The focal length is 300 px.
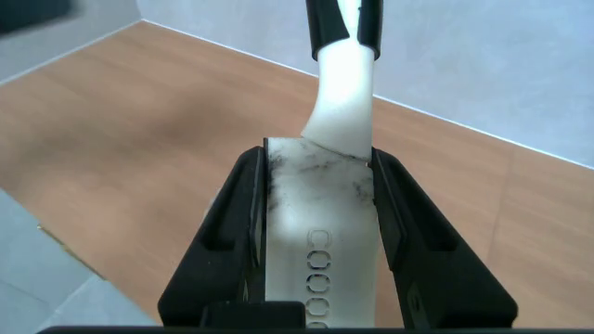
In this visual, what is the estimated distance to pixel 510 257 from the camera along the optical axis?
46.2cm

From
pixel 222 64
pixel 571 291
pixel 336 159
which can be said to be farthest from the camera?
pixel 222 64

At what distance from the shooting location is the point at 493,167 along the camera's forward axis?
0.58 meters

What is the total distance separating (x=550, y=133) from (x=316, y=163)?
25.04 inches

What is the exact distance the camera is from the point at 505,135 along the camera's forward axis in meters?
0.60

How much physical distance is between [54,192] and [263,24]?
57.8 cm

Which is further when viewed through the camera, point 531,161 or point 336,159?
point 531,161

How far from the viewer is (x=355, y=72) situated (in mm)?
125

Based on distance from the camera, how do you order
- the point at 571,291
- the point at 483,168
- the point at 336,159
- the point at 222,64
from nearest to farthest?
the point at 336,159
the point at 571,291
the point at 483,168
the point at 222,64

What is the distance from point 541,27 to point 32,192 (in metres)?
0.91

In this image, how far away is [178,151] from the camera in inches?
24.59

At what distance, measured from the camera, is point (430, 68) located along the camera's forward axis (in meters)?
0.60

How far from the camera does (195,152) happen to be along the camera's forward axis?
62.1 cm

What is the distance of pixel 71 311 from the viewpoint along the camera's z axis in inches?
47.41

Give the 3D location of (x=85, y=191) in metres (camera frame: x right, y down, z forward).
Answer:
(-0.388, 0.047, 0.560)

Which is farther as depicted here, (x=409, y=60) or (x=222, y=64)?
(x=222, y=64)

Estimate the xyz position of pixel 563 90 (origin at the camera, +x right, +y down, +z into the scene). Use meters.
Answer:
(0.444, -0.126, 0.500)

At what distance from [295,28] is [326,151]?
0.67 metres

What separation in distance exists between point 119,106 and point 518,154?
89.1cm

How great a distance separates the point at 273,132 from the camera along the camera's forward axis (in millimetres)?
634

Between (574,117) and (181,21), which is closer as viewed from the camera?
(574,117)

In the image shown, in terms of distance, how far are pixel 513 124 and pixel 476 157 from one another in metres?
0.09

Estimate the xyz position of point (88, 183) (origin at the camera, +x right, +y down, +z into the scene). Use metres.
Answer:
(-0.392, 0.032, 0.574)
